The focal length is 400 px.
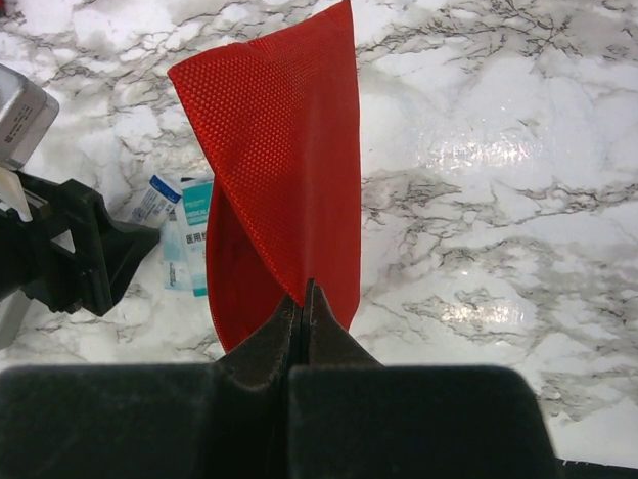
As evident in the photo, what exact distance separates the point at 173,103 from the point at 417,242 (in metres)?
0.232

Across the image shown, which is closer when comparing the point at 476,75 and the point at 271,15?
the point at 476,75

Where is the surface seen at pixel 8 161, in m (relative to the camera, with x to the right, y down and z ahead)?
(-0.160, -0.040, 0.206)

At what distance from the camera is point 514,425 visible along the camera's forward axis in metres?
0.031

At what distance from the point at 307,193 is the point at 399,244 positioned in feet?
0.661

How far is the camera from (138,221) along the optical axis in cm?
35.4

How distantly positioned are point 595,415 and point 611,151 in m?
0.197

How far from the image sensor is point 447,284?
311 mm

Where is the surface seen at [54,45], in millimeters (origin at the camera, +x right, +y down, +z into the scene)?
(-233, -171, 354)

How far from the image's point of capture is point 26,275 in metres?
0.237

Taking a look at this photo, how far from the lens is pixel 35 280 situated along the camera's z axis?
0.246 meters

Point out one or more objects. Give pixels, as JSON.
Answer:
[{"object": "limp red mesh cloth", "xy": [290, 169]}]

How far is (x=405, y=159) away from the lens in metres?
0.308

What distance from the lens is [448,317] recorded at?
1.029ft

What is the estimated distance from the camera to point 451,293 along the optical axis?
1.021 ft

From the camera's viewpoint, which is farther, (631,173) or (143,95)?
(143,95)

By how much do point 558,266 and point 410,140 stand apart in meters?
0.145

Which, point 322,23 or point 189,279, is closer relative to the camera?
point 322,23
